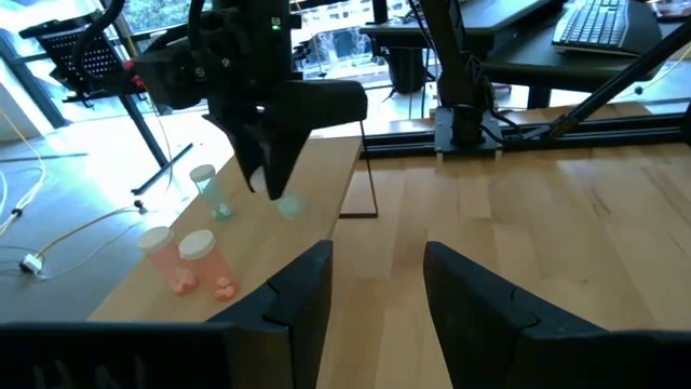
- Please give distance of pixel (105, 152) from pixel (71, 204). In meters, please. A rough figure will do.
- 1.0m
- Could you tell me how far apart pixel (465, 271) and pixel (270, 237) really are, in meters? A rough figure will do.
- 0.3m
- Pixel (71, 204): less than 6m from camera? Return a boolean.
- True
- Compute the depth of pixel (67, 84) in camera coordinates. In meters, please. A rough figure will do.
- 2.2m
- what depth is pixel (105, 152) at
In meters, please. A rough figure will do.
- 3.6m
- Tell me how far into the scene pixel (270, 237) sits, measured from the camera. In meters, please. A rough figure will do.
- 0.4m
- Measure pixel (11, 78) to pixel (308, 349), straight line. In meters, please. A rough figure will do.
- 5.3m
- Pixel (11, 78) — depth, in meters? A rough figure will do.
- 3.7m
